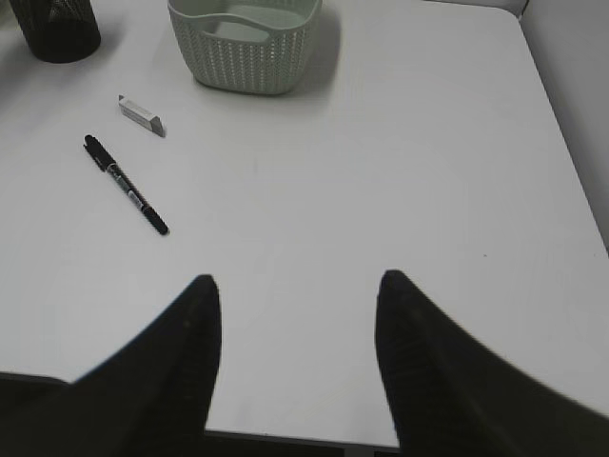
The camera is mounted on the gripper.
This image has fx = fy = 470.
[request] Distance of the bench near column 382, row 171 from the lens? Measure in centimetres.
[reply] Its depth is about 45.1cm.
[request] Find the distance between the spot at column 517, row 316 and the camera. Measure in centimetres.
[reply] Looks like 36.9cm.
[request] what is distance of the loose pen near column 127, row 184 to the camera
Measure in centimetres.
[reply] Approximately 41.3cm.
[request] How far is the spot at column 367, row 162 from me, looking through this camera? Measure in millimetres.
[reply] Roughly 458mm from the viewpoint.
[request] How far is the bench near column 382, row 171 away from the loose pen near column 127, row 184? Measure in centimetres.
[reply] It's about 23.5cm.
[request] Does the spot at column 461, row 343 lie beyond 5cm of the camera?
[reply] yes
